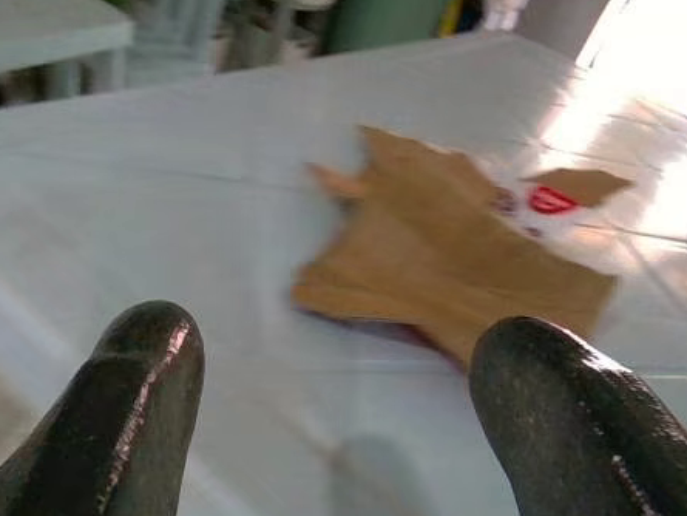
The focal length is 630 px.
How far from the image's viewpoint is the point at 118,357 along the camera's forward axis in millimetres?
76

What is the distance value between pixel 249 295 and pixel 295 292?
1.7 centimetres

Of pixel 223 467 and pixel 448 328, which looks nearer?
pixel 223 467

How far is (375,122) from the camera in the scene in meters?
0.379

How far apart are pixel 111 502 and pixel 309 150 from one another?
0.271m

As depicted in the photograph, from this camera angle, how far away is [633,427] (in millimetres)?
70

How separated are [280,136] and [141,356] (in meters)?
0.252

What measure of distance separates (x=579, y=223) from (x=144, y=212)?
243 mm

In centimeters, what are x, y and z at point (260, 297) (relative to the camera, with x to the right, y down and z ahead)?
(-2.9, 1.3, 21.3)

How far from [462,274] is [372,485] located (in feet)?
0.350

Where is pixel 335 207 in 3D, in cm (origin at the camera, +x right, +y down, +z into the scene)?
(-0.4, -2.2, 28.0)

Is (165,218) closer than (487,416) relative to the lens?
No

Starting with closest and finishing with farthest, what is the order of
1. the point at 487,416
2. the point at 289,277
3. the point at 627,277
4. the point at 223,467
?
the point at 487,416
the point at 223,467
the point at 289,277
the point at 627,277

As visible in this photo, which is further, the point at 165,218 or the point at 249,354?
the point at 165,218

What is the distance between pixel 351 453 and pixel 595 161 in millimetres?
368

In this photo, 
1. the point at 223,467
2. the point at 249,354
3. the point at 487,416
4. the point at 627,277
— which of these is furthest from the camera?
the point at 627,277

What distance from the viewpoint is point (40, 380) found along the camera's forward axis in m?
0.163

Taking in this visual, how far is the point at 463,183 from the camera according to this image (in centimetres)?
30.9

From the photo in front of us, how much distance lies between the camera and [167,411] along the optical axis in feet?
0.249

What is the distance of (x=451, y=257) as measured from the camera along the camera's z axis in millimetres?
256

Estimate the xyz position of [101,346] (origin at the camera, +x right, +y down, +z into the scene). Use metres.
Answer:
(-0.033, 0.012, 0.083)

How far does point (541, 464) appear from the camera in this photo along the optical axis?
0.269 ft

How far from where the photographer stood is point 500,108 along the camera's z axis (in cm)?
49.8
